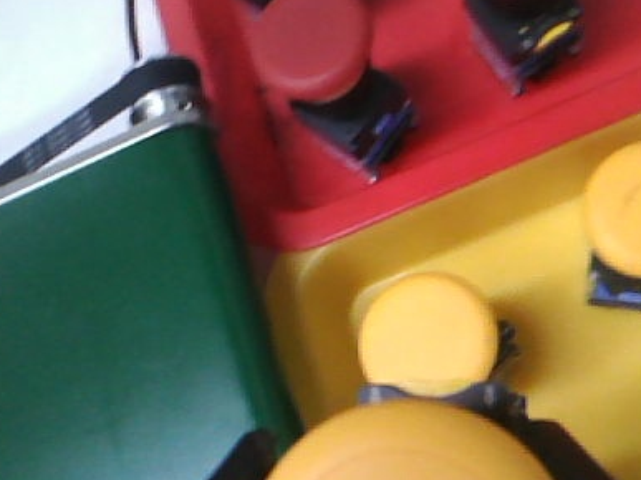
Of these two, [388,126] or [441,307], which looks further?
[388,126]

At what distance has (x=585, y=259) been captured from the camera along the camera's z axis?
28.3 centimetres

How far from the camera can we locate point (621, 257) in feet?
0.691

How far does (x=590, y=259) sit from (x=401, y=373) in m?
0.104

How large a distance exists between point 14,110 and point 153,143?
14.1cm

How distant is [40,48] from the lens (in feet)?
1.262

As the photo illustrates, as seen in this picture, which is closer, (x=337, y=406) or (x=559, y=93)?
(x=337, y=406)

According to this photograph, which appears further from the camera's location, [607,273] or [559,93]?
[559,93]

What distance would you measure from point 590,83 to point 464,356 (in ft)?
0.449

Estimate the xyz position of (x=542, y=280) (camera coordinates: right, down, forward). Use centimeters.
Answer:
(8.0, 1.5, 28.5)

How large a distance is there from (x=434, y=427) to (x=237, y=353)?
158mm

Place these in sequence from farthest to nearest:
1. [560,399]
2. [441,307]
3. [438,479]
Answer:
[560,399] > [441,307] > [438,479]

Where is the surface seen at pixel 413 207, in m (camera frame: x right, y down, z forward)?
(0.032, -0.011, 0.276)

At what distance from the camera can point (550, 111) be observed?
27.0 centimetres

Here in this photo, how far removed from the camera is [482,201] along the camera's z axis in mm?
280

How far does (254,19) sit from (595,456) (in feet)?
0.719

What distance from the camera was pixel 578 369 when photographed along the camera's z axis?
0.275 m

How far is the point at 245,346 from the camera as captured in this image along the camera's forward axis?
9.53 inches

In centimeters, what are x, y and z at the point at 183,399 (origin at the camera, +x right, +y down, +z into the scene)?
(-4.0, 4.7, 24.4)

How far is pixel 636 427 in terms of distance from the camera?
265mm

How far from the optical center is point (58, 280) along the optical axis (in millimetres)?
266

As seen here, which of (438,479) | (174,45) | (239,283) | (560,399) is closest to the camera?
(438,479)

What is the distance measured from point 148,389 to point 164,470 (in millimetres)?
24
